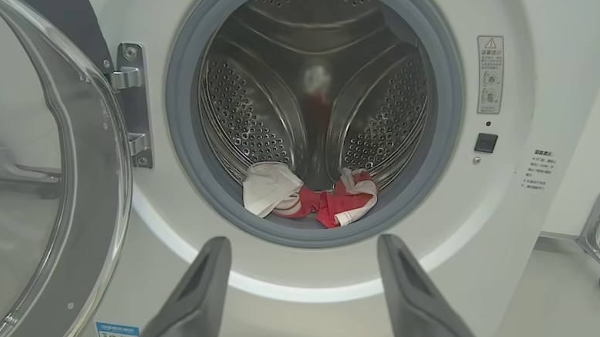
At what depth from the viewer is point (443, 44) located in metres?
0.323

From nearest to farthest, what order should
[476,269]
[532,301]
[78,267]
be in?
[78,267]
[476,269]
[532,301]

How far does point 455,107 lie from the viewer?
0.345 metres

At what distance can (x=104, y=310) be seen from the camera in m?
0.441

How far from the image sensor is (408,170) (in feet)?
1.254

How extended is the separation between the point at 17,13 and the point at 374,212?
1.076 ft

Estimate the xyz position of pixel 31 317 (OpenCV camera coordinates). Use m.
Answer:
(-0.201, 0.112, 0.274)

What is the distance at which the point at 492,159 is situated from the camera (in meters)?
0.364

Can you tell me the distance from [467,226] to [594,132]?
2.511 feet

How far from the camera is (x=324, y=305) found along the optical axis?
16.92 inches

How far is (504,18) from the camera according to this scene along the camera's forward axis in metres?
0.312

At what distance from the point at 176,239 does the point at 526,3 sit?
0.392 metres

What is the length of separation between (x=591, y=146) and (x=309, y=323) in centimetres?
89.0

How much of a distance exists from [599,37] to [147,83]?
38.7 cm

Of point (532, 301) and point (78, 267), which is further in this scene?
point (532, 301)

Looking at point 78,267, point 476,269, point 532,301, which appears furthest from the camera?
point 532,301

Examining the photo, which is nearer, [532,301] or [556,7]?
[556,7]

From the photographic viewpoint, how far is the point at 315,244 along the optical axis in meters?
0.411

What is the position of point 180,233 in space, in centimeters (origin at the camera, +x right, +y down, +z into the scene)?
(-13.0, 7.2, 40.9)

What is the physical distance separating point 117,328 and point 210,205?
0.678 feet

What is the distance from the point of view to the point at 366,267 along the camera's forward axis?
0.424m

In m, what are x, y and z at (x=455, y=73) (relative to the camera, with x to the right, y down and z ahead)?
(0.136, -0.083, 0.332)
